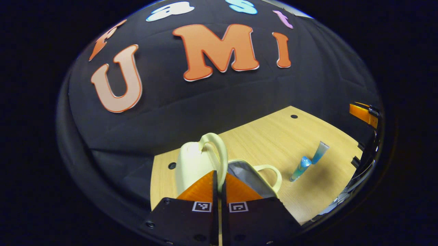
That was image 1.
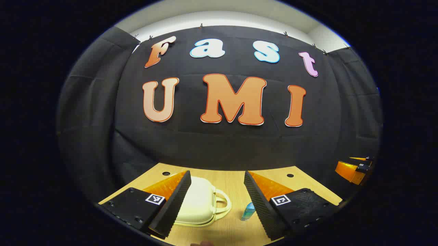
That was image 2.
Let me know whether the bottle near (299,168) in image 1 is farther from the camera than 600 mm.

no

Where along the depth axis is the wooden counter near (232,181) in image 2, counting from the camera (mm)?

640

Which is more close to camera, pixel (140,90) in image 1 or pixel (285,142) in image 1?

pixel (140,90) in image 1

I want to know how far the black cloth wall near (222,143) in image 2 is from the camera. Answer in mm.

683

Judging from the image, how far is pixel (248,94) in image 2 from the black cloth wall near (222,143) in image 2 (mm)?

378

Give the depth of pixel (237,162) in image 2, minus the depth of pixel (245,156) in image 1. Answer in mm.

213

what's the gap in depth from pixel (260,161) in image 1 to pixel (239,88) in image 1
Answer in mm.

70

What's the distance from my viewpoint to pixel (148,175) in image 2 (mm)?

604

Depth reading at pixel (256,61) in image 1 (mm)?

433

